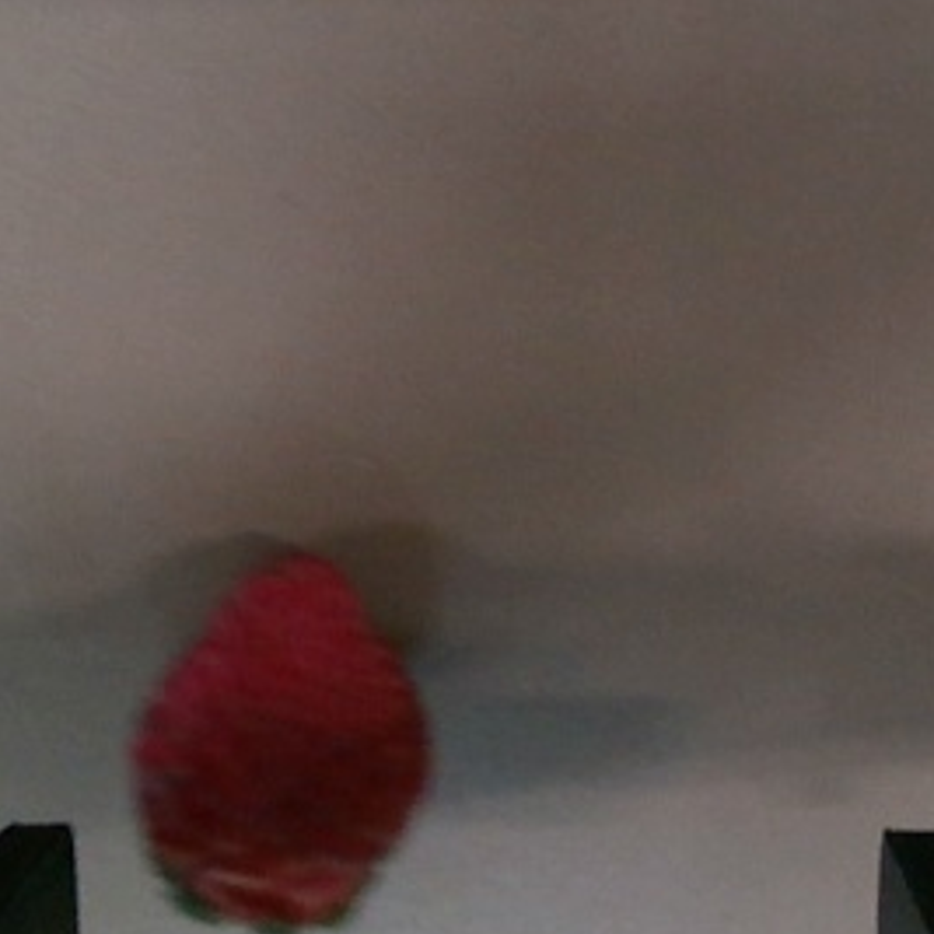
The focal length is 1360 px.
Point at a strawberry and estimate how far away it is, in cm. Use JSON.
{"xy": [281, 757], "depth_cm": 14.2}
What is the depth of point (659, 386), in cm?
14.1
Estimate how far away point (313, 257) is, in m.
0.13
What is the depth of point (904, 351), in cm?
14.1
